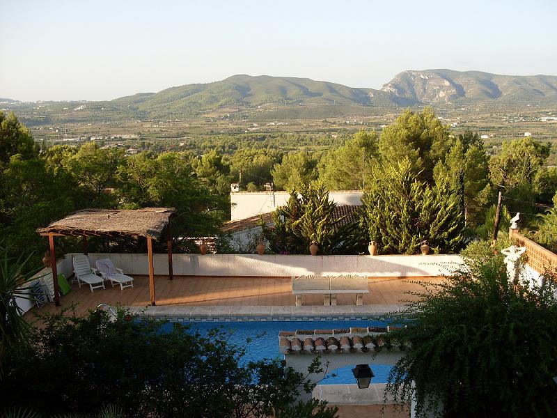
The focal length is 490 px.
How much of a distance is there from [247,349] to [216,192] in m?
23.5

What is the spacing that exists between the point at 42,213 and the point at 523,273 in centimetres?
1051

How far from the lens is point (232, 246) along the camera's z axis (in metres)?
15.2

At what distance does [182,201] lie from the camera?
43.2 ft

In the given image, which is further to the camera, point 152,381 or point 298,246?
point 298,246

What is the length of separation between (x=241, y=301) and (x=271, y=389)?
4675 millimetres

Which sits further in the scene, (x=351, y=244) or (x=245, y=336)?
(x=351, y=244)

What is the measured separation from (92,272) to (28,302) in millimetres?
1680

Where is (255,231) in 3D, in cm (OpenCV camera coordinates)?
(-79, 79, 1734)

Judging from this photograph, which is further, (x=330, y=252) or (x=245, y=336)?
(x=330, y=252)

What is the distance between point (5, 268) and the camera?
5359mm

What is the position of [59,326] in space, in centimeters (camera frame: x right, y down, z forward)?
(-247, 132, 557)

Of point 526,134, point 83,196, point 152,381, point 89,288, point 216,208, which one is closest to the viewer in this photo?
point 152,381

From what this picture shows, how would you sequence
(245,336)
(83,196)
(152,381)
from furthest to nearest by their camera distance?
(83,196)
(245,336)
(152,381)

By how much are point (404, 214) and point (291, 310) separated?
387 centimetres

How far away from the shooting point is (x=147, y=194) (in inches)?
514

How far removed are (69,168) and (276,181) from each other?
82.9 feet

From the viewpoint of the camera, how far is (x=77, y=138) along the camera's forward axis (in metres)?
75.6

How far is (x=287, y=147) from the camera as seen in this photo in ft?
252

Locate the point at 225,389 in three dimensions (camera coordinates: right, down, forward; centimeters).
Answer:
(-52, 179, 491)

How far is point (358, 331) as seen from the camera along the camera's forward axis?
18.7 feet

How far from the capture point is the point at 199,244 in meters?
13.0

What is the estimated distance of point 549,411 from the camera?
4.65m
